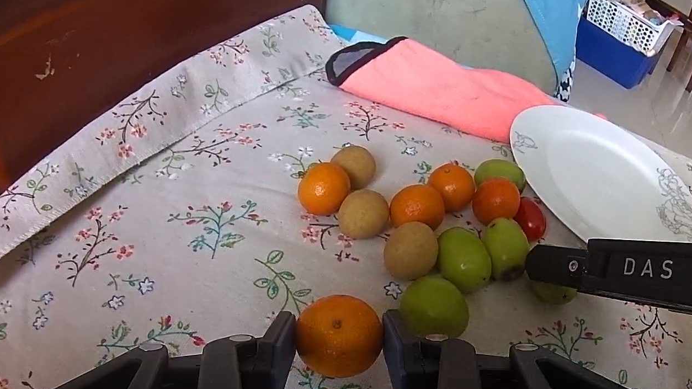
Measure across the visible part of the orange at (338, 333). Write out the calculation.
Actual span ≈ 2.9 cm
Endpoints: (338, 295), (338, 377)
Span in pixels = 377 - 295 = 82 px
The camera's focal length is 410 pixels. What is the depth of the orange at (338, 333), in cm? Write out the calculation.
Distance from the camera = focal length × actual span / span in pixels = 410 × 2.9 / 82 = 14.5 cm
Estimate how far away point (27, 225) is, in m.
0.19
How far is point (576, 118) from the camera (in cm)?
34.8
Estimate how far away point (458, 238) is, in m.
0.21
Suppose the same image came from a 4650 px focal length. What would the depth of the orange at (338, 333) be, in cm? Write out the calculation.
Distance from the camera = focal length × actual span / span in pixels = 4650 × 2.9 / 82 = 164.5 cm
